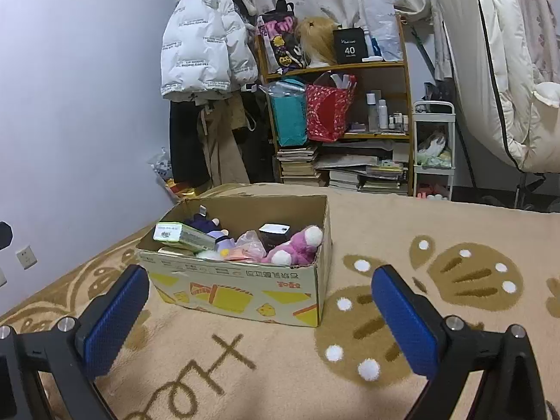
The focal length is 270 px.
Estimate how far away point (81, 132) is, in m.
1.049
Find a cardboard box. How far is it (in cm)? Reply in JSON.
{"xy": [244, 290], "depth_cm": 28.8}
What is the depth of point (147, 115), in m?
1.324
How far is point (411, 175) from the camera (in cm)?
105.8
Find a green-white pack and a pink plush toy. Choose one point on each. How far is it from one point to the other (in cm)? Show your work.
Green-white pack: at (180, 234), depth ≈ 32.3 cm
Pink plush toy: at (296, 247), depth ≈ 27.6 cm
Gap in the image plane ≈ 14.0 cm
Depth gap = 32.3 - 27.6 = 4.7 cm
Distance = √(gap in the image plane² + depth gap²) = √(14.0² + 4.7²) = 14.8 cm
